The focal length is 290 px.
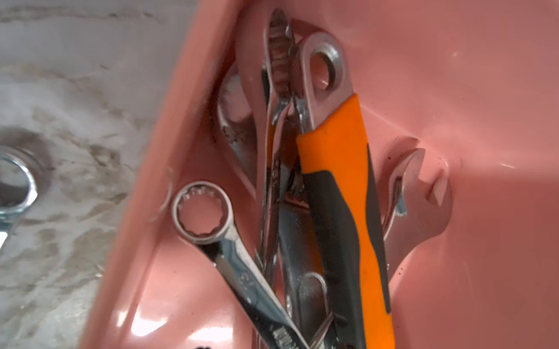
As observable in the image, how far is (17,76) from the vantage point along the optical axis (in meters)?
0.102

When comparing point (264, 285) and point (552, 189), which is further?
point (552, 189)

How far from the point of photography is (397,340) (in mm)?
154

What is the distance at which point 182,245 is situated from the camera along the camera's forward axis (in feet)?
0.405

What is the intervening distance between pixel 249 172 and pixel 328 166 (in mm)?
30

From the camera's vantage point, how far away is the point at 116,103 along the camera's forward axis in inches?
4.42

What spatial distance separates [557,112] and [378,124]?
6.5 centimetres

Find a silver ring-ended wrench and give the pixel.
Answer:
(225, 250)

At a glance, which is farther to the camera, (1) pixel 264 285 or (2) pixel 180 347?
(2) pixel 180 347

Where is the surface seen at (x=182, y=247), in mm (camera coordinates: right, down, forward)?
(-42, 30, 124)

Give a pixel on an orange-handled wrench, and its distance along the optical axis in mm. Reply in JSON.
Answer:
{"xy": [340, 206], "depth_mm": 93}

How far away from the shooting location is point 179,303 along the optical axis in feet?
0.415

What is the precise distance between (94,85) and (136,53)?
0.019 meters

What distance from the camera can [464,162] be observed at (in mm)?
152

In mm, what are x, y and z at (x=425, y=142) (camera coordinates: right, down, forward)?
(75, -14, 151)

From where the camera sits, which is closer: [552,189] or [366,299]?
[366,299]

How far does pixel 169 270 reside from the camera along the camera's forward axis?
0.403ft

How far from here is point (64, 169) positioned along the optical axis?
109 mm

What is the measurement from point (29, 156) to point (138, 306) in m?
0.069
